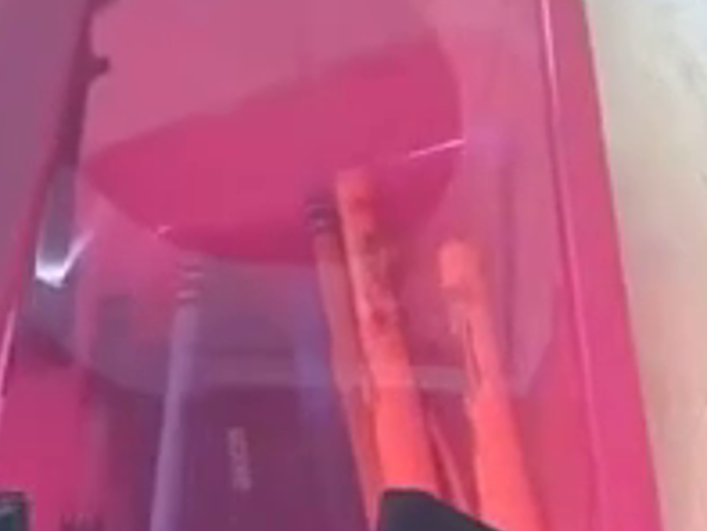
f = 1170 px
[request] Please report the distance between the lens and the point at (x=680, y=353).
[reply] 27.4cm.
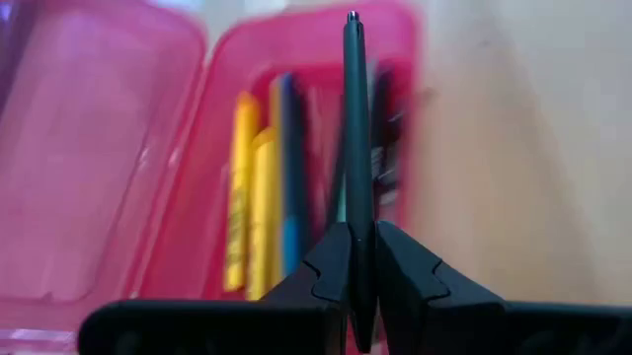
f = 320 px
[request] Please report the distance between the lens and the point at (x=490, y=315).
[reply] 4.3cm.
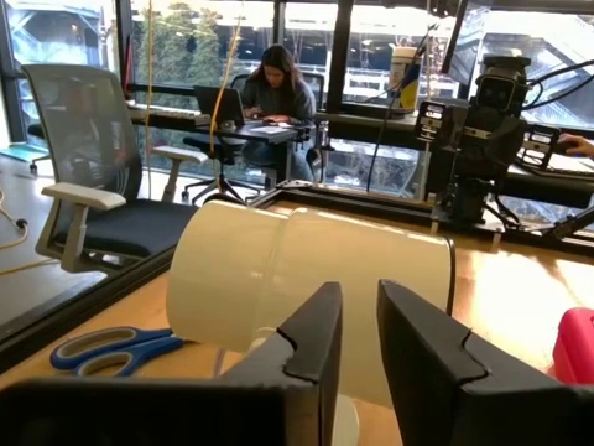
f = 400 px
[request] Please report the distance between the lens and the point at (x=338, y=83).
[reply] 117.8cm.
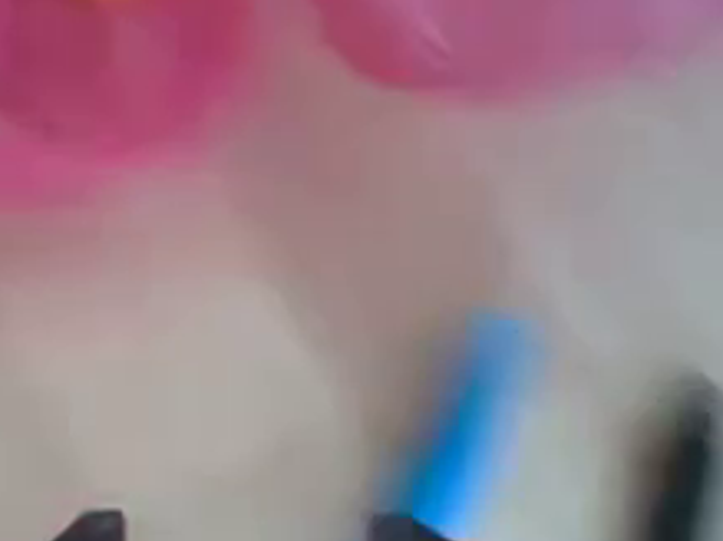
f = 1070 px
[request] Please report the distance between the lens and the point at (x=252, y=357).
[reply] 19.1cm.
